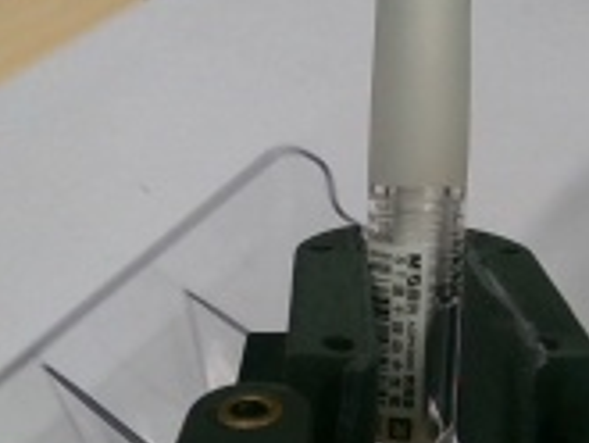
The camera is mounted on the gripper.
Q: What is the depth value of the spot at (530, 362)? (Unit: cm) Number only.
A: 7.4
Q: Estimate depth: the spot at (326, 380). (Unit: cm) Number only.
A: 7.4
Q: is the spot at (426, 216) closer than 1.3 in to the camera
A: no
